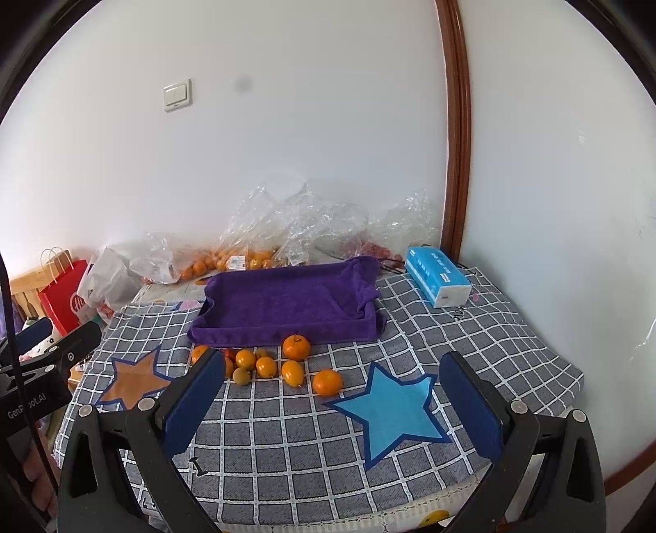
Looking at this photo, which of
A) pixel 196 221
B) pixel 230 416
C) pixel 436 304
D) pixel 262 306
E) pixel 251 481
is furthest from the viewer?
pixel 196 221

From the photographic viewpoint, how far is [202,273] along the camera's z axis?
24.68 inches

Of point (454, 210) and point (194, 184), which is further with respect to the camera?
point (454, 210)

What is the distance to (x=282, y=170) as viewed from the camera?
0.622 meters

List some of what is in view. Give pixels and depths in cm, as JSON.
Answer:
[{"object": "blue star", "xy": [396, 410], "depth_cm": 29.6}]

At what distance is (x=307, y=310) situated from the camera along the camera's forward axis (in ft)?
1.595

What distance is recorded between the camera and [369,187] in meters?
0.674

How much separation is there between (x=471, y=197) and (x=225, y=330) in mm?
716

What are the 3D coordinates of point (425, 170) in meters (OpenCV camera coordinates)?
(0.275, -0.321, 0.666)

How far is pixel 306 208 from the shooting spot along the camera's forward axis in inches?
25.06

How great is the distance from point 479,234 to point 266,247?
598 millimetres

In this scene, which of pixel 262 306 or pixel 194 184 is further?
pixel 194 184

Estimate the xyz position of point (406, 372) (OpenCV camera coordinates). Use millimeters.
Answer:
(111, 140, 351)

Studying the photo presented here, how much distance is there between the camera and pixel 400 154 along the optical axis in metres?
0.636

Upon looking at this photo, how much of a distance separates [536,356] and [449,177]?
559mm

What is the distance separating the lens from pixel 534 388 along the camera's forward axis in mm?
272

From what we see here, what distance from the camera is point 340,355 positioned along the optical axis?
1.288 ft

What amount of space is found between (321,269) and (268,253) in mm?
163
